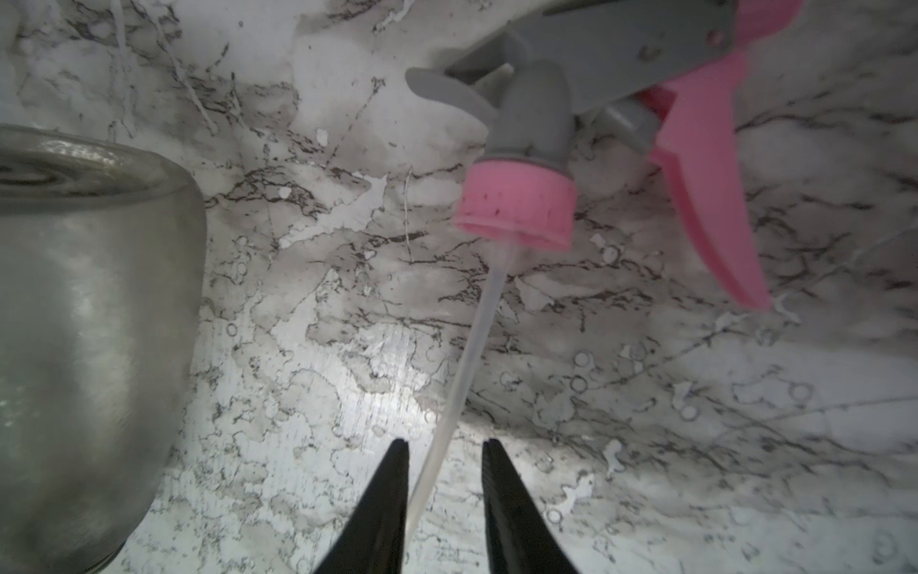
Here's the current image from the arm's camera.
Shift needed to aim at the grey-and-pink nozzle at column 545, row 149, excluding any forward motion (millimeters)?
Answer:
right by 23, then up by 79
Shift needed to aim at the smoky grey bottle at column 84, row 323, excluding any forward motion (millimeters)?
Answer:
left by 107, then up by 35
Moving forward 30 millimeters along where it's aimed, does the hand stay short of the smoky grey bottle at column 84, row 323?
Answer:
nope
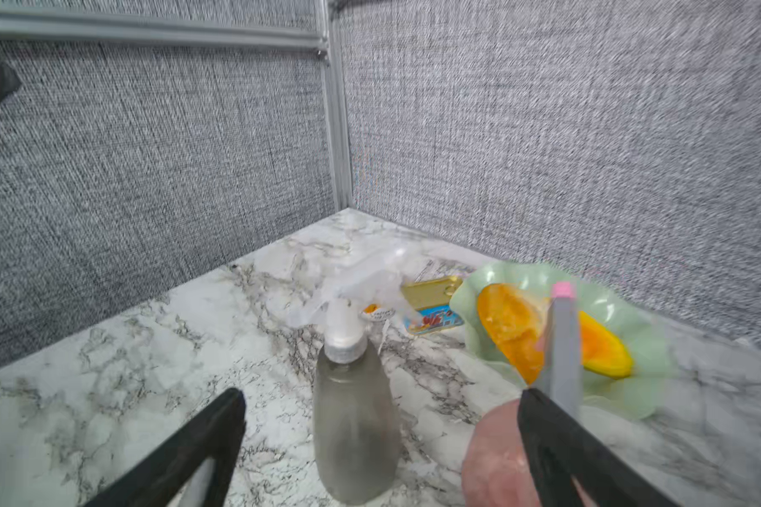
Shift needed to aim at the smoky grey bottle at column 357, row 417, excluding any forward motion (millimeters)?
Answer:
left by 21, then down by 112
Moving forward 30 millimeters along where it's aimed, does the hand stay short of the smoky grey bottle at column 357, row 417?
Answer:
yep
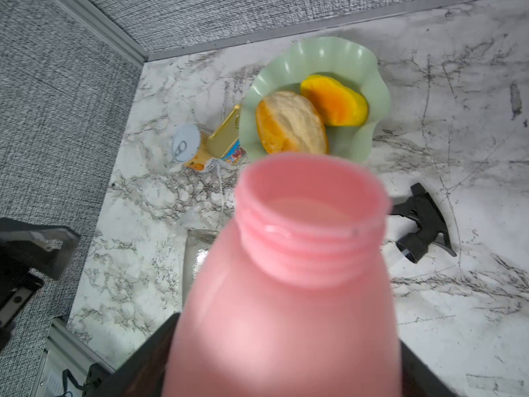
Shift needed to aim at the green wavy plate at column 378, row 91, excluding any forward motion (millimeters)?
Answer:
right by 139, then up by 70
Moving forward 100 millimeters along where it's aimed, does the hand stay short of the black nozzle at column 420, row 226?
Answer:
yep
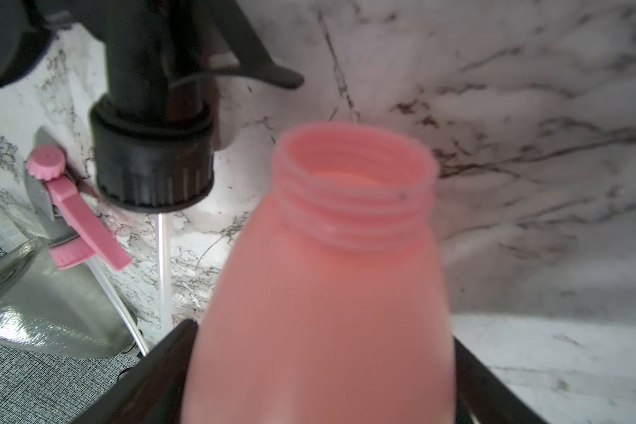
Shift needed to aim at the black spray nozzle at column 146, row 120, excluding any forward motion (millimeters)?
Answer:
left by 41, then up by 72
